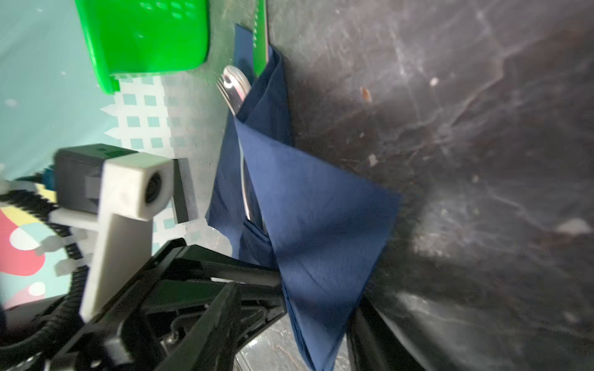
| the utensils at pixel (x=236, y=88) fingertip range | 0.129 meters. |
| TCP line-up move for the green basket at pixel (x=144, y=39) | Left: 0.126 meters, then up: 0.107 meters. |
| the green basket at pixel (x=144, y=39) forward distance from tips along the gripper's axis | 0.153 meters. |
